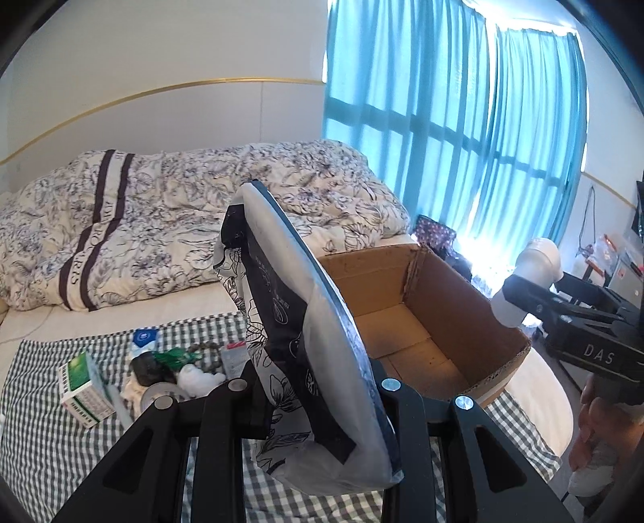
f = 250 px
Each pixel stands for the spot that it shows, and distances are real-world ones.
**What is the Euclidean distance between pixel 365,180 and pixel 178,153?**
about 75.9 centimeters

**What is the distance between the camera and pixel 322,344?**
about 6.9 centimeters

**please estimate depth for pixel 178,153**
about 83.0 centimeters

